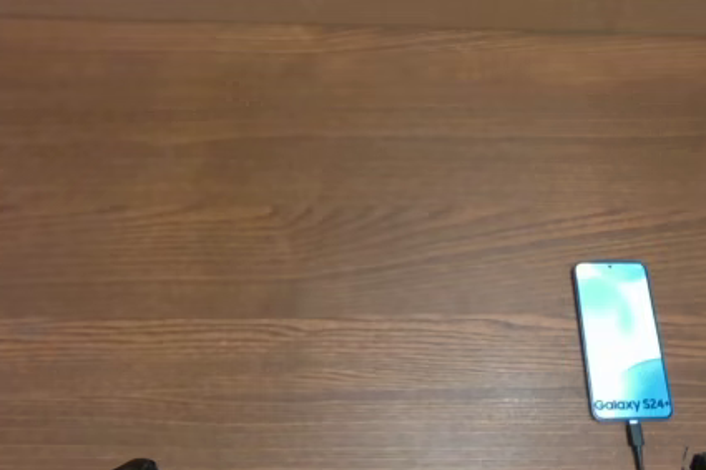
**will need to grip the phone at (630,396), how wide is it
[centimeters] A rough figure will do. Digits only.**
8

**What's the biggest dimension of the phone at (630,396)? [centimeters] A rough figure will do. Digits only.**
16

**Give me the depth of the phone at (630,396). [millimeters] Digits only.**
499

